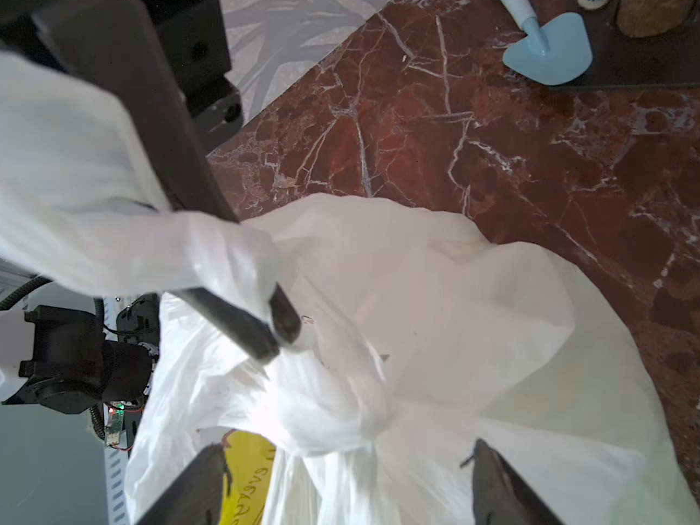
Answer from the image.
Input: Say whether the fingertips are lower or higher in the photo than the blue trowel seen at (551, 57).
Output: lower
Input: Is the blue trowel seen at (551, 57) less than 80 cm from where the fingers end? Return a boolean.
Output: true
